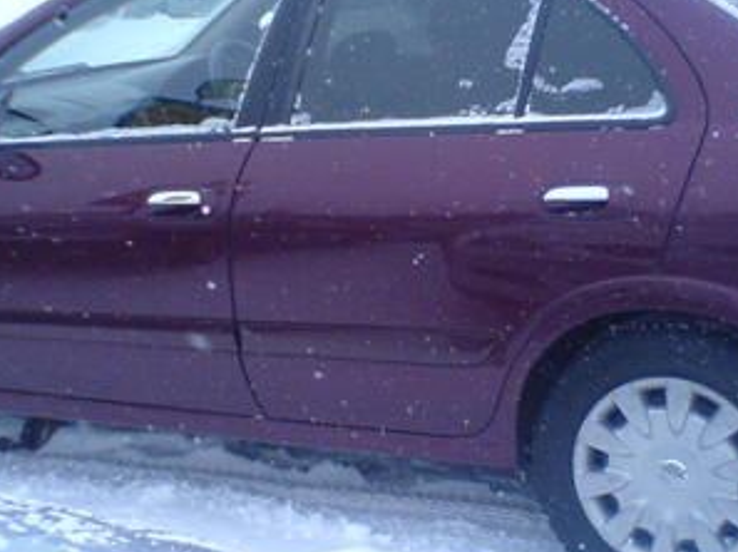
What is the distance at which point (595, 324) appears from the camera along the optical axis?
385 cm

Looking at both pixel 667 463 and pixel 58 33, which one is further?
pixel 58 33

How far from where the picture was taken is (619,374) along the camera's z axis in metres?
3.80

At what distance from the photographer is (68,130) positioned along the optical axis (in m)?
4.48

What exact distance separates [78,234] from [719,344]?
1707mm

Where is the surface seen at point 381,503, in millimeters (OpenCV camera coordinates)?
(34, 629, 4596)

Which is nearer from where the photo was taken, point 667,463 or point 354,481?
point 667,463

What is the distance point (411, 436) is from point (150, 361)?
0.76 metres

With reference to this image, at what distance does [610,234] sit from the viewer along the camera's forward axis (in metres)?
3.72

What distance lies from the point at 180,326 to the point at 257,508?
0.60 metres

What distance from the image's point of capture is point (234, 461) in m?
4.98

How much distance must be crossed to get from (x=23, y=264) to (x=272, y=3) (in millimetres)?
978

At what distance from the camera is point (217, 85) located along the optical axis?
4359 mm

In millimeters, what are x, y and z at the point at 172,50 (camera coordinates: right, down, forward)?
(-622, -713, 5252)

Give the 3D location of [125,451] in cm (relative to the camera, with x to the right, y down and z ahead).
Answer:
(-75, 54, 512)

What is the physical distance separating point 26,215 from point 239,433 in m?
0.82

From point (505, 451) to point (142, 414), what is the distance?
41.2 inches

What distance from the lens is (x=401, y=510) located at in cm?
454

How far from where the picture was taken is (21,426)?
5.41m

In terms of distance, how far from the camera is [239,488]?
15.6 feet

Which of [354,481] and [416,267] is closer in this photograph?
[416,267]
